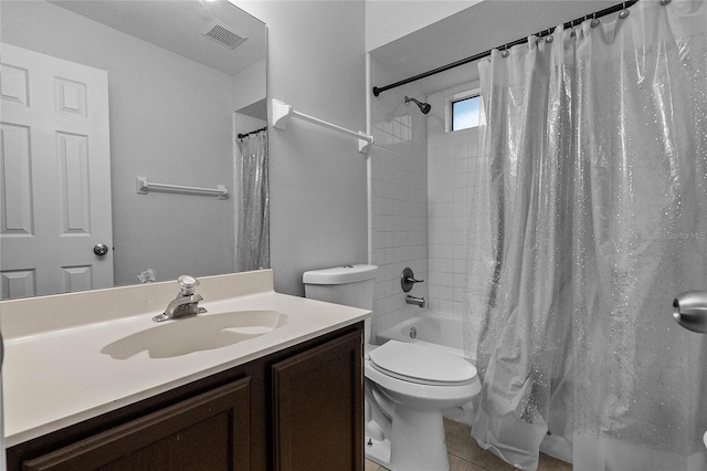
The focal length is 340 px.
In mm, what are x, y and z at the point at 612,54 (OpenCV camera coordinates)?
(1062, -741, 1382)

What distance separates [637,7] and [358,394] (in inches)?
69.0

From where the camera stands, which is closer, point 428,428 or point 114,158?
point 114,158

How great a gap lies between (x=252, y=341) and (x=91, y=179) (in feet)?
2.14

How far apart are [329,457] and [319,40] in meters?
1.70

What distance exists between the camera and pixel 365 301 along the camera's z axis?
5.22ft

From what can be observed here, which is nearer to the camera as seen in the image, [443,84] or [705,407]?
[705,407]

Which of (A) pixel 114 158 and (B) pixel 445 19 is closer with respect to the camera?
(A) pixel 114 158

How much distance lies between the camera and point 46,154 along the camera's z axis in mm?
864

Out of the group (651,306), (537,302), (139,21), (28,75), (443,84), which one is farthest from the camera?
(443,84)

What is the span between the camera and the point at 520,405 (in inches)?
57.0

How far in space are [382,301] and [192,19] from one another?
1.60 m

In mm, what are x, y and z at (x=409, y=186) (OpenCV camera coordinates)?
(387, -341, 2336)

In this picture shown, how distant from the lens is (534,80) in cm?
155

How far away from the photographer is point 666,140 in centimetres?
123

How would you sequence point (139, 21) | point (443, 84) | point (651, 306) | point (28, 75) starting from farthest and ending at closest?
point (443, 84) > point (651, 306) > point (139, 21) > point (28, 75)

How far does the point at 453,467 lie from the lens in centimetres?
149

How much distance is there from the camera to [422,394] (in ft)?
4.26

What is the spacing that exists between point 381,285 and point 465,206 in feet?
2.93

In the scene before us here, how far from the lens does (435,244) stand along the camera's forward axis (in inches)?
100.0

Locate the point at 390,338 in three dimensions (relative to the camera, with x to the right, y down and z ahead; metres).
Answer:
(0.22, 0.61, 2.01)

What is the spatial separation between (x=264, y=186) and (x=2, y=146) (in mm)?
743

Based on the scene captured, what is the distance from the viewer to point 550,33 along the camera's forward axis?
1.58 m
